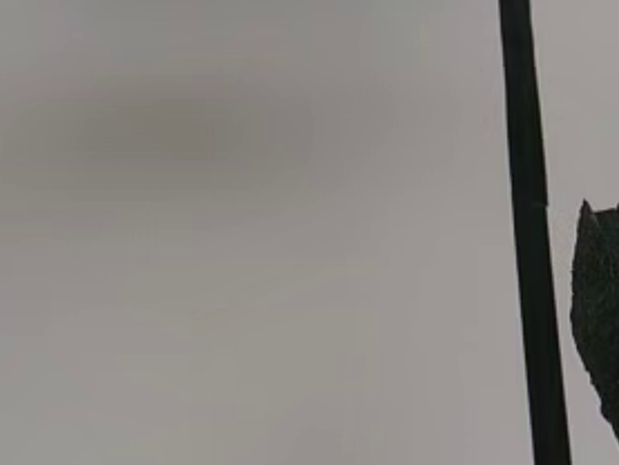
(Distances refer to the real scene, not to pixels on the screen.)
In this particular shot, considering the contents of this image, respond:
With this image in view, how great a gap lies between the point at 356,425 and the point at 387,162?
0.463 feet

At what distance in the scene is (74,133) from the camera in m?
0.486

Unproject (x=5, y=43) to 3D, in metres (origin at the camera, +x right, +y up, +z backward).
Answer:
(-0.176, 0.110, -0.508)

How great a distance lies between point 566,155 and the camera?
47.6cm

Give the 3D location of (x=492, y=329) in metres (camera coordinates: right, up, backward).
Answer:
(0.092, -0.048, -0.442)

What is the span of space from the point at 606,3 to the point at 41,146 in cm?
33.8

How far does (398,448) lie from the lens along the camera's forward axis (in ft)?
1.387

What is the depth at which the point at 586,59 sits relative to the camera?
1.635 feet

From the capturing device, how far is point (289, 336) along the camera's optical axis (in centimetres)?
44.3

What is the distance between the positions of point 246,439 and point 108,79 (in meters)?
0.216

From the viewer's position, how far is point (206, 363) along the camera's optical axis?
0.439m

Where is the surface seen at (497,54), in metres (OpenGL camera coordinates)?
(0.109, 0.103, -0.500)

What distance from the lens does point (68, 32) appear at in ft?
1.672

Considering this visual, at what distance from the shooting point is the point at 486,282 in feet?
1.480

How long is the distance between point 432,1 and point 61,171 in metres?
0.235

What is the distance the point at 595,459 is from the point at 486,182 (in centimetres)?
15.0

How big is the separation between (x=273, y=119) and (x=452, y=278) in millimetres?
132

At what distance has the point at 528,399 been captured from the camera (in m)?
0.430

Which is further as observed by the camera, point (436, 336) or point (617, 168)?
point (617, 168)
